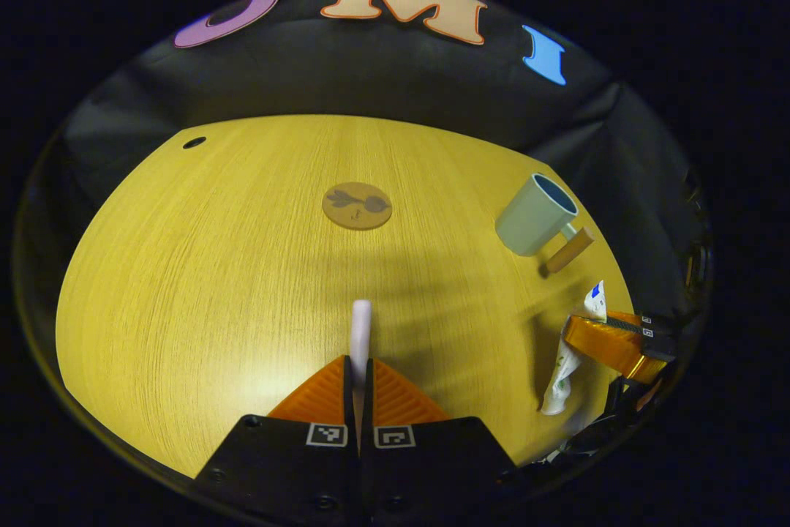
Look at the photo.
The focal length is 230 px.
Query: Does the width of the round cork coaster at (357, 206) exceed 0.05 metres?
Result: Yes
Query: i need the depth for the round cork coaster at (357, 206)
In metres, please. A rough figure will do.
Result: Its depth is about 0.27 metres.
